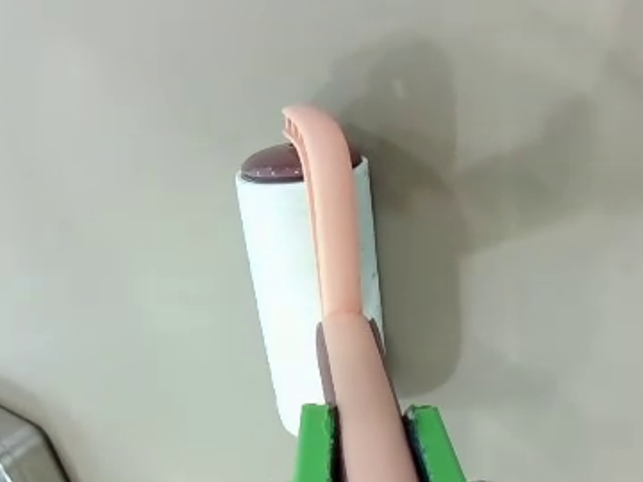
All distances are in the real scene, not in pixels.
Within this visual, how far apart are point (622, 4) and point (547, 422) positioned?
15.5 cm

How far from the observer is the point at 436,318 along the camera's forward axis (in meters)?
0.245

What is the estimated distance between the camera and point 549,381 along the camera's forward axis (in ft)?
0.739

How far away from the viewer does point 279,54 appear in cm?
24.2

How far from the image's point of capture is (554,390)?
8.88 inches

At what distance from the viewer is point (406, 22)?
20.8cm

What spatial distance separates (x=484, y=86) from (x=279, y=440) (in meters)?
0.215

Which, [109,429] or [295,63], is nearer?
[295,63]

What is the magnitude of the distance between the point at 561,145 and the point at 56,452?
0.523 meters

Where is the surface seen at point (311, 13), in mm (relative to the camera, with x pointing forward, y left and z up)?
(228, 5, 83)

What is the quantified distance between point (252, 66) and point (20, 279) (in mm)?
290

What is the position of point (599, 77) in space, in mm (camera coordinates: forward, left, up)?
(178, -82, 50)

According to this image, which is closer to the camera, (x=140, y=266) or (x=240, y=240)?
(x=240, y=240)

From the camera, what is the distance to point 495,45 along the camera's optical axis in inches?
7.62

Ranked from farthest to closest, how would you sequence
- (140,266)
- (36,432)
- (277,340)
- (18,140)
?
(36,432) > (18,140) > (140,266) > (277,340)

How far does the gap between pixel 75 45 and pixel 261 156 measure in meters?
0.161

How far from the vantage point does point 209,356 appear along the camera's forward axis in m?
0.337

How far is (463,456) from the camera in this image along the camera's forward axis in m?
0.263

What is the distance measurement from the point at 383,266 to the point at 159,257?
0.134 meters

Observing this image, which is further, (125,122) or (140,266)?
(140,266)

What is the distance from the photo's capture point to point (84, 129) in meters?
0.331

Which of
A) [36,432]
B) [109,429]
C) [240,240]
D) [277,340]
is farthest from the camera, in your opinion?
[36,432]

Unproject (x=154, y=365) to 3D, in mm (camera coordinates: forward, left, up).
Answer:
(374, 101, -73)
